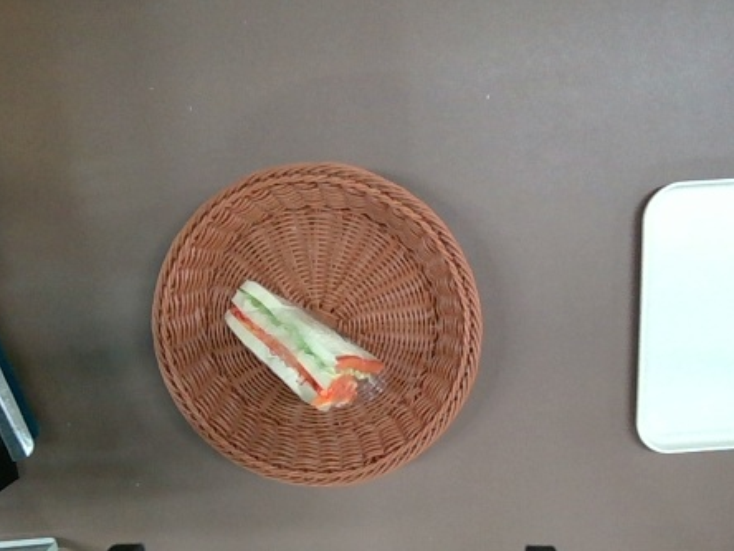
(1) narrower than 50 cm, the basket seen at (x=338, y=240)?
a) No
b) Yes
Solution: b
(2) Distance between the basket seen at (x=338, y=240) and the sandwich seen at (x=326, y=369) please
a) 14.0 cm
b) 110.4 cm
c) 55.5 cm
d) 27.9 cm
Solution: a
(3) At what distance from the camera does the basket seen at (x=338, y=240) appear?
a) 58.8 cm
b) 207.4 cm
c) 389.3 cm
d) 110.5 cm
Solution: a
